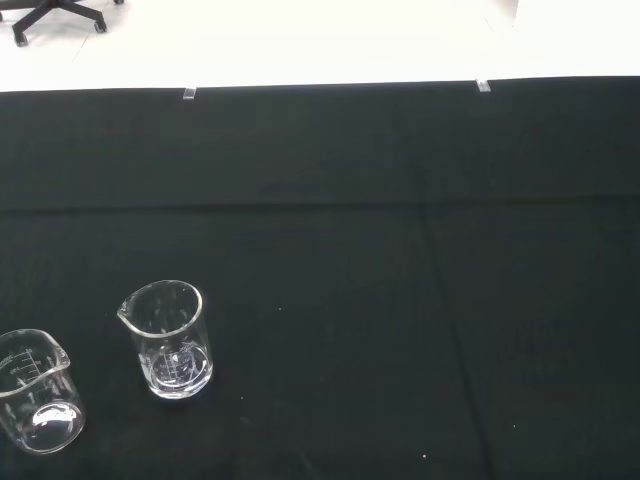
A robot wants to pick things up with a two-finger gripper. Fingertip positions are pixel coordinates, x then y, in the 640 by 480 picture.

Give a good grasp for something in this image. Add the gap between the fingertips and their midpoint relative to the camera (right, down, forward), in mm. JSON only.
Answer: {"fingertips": [[114, 342], [214, 315]], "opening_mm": 90, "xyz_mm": [-143, 80, 558]}

